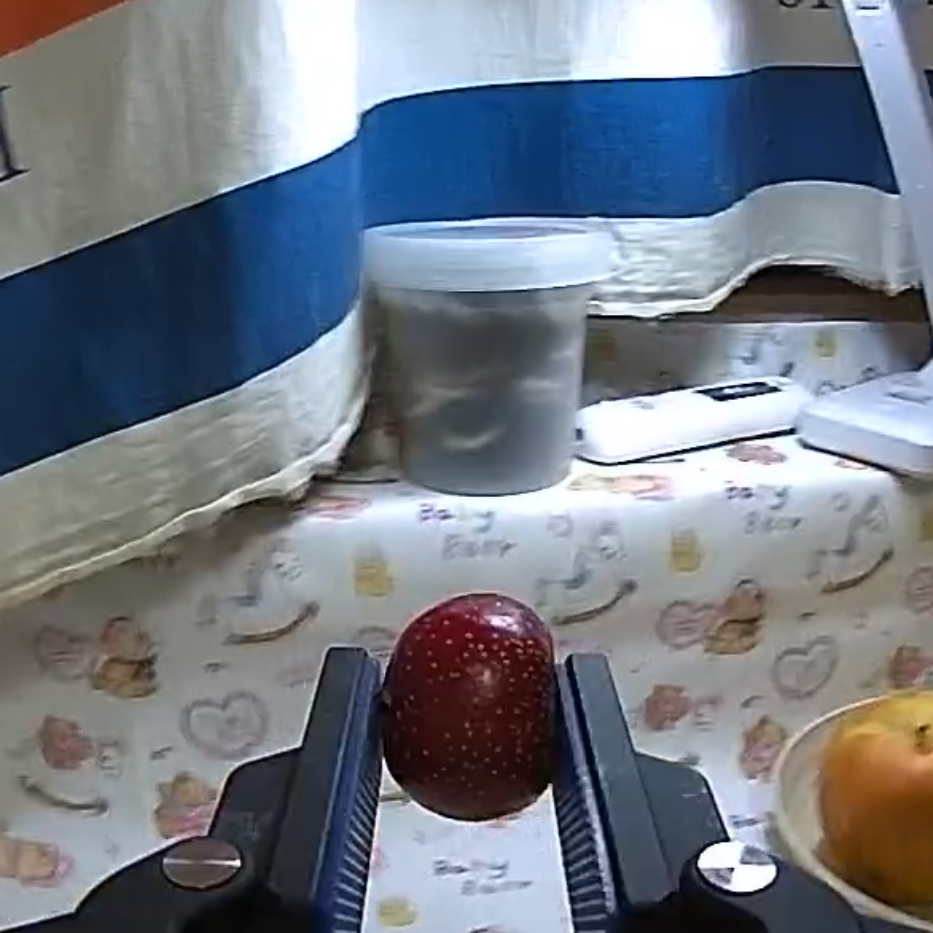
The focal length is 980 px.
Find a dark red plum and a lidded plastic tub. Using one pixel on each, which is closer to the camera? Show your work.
Dark red plum: at (470, 707), depth ≈ 11.0 cm
Lidded plastic tub: at (484, 362), depth ≈ 39.1 cm
Depths: 11.0 < 39.1
Closer to the camera: dark red plum
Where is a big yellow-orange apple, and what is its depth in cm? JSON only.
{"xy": [922, 792], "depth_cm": 29.9}
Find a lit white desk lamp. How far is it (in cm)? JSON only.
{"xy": [914, 424], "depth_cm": 42.4}
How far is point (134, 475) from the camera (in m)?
0.327
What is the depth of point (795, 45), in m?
0.477
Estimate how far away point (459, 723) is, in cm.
11.0
